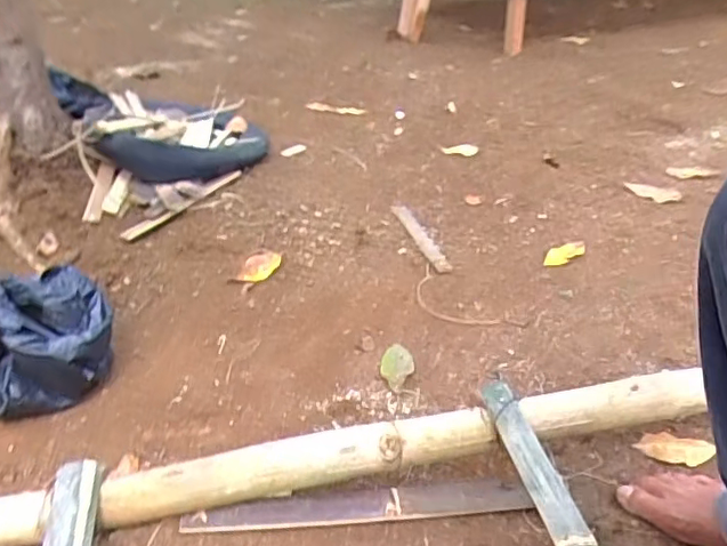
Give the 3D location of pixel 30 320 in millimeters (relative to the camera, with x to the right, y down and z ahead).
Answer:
(-384, 55, 742)

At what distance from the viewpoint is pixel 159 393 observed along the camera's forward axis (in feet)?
2.66

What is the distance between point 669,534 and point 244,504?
43.0 cm

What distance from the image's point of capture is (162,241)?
41.69 inches

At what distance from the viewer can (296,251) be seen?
1.05 m

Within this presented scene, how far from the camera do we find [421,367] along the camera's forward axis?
876 mm

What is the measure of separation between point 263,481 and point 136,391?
261 mm

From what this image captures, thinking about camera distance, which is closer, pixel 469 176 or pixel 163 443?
pixel 163 443

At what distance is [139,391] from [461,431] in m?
0.41

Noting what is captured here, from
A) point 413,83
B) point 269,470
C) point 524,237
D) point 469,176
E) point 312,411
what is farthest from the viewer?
point 413,83

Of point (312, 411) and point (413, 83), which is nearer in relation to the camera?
point (312, 411)

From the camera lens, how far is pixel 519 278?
1.05 m

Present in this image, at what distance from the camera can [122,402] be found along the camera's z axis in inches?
31.49

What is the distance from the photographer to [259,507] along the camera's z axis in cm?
66.7

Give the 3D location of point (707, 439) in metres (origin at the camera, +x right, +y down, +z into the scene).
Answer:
(0.414, 0.200, 0.777)

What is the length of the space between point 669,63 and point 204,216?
174.8 cm

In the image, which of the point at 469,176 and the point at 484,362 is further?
the point at 469,176

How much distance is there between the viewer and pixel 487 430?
26.28 inches

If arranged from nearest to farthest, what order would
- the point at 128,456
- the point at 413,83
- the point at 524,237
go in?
the point at 128,456
the point at 524,237
the point at 413,83

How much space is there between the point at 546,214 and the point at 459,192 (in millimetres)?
186

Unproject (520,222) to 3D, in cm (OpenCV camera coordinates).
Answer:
(29.4, -9.5, 120.6)

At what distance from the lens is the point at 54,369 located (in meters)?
0.74

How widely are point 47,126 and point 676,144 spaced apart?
4.453 feet
